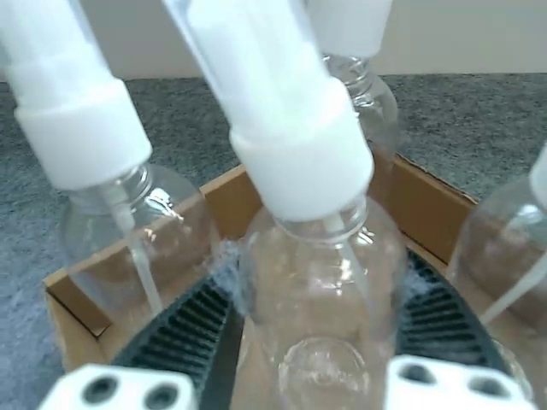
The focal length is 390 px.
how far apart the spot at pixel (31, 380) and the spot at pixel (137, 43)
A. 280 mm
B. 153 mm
A
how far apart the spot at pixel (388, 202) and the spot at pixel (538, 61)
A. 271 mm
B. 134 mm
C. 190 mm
C
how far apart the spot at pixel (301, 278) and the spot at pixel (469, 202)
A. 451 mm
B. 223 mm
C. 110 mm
C
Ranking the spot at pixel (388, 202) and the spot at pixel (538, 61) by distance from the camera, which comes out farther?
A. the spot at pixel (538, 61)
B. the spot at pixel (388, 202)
A
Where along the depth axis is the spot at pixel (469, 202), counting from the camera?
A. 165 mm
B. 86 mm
A
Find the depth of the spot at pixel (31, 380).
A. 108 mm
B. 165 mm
B
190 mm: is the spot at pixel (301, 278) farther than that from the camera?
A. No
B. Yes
A
